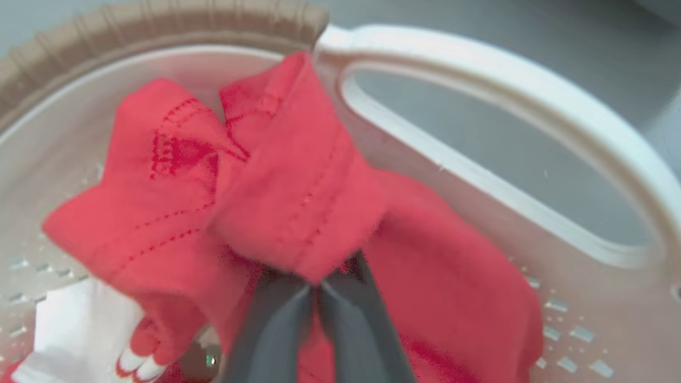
**Question:** Distance of pixel (3,171) from the lens? No need to be exact.
**Answer:** 111 mm

**Question:** Find the basket. Give the pixel, then the depth in mm.
**Answer:** (206,21), 108 mm

